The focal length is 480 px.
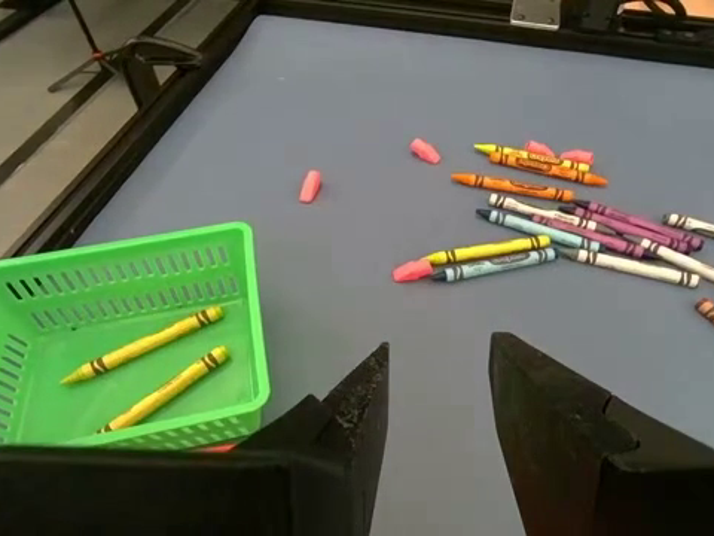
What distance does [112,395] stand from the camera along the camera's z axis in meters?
0.269

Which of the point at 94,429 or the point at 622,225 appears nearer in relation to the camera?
the point at 94,429

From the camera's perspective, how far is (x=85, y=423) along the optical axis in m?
0.260

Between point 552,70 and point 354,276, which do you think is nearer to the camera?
point 354,276

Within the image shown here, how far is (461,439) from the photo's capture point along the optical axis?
25.0 cm

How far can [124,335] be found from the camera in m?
0.293

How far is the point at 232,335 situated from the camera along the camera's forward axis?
0.291 meters

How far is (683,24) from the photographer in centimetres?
47.1

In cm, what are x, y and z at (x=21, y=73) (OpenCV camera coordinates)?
(-144.3, -83.7, 215.0)

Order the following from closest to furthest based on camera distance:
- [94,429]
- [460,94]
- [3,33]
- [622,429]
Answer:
[622,429] < [94,429] < [460,94] < [3,33]

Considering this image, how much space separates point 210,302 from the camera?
305mm

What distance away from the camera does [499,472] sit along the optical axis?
238mm

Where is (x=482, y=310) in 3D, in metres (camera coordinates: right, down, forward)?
(0.079, 0.027, 0.299)

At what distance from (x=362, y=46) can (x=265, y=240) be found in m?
0.275

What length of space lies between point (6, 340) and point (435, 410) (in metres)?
0.237

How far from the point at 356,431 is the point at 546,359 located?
44mm

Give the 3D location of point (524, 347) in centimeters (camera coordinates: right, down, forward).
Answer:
(3.4, 1.6, 9.5)

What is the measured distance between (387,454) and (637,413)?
196 millimetres

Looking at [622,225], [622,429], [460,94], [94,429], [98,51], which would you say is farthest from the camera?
[98,51]

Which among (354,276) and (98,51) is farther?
(98,51)

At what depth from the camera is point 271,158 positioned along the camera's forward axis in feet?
1.302

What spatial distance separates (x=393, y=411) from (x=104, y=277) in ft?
0.581

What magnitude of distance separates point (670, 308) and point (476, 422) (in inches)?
5.95
